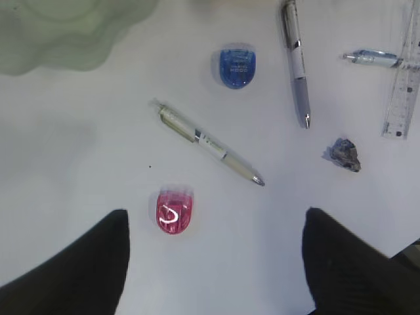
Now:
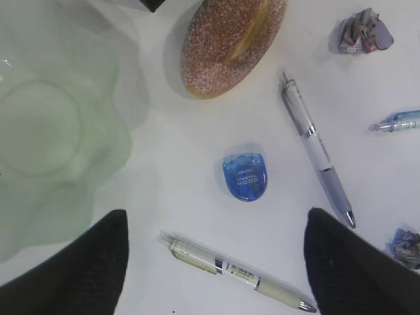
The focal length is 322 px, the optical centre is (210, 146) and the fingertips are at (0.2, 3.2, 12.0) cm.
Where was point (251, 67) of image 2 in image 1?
out of view
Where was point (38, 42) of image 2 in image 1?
out of view
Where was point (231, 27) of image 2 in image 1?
out of view
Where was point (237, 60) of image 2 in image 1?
out of view
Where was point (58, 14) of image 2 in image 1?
out of view
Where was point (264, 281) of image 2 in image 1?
[229, 155]
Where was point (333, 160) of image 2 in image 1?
[307, 72]
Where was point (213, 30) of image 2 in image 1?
out of view
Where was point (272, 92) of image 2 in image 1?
[274, 5]
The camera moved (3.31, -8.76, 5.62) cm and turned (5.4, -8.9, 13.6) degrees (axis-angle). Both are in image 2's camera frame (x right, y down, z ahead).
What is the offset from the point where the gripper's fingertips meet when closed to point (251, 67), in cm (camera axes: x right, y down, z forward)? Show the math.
Match in image 1: out of view, so can't triangulate
Depth by eye ≈ 26.1 cm
Right of the camera = (x − centre x) × depth / focal length = (251 − 210) × 26.1 / 322 = 3.3 cm
Down from the camera = (y − centre y) × depth / focal length = (67 − 146) × 26.1 / 322 = -6.4 cm
Offset = (right, down, depth) − fingertips = (3.3, -6.4, 26.1) − (0.2, 3.2, 12.0) = (3.1, -9.6, 14.1) cm
Between the fingers? no
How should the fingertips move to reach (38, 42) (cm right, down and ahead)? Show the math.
Match in image 1: out of view, so can't triangulate
Depth by eye ≈ 29.6 cm
Right of the camera ≈ -15.6 cm
Down from the camera ≈ -9.4 cm
Offset = (right, down, depth) − fingertips = (-15.6, -9.4, 29.6) − (0.2, 3.2, 12.0) = (-15.8, -12.6, 17.6) cm
Between the fingers? no
